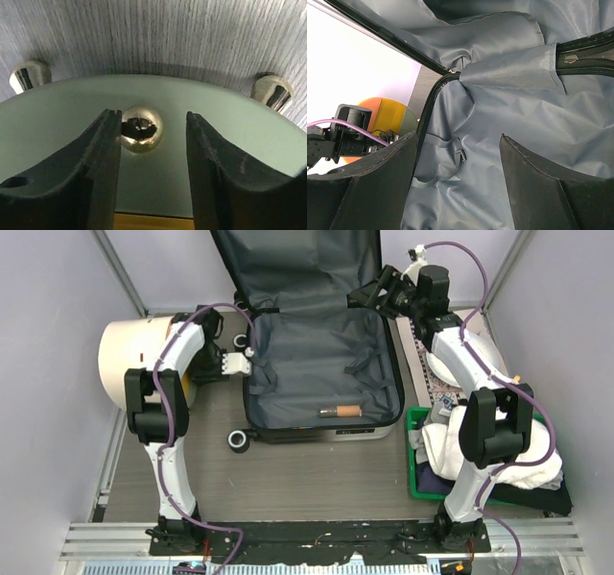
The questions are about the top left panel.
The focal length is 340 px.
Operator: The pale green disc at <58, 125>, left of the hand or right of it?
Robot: Left
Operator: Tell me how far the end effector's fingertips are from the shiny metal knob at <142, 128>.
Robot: 1.0 centimetres
